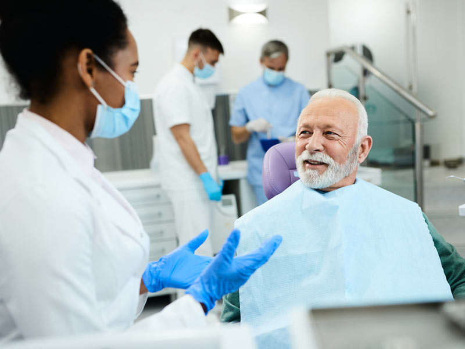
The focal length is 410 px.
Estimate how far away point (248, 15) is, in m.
3.336
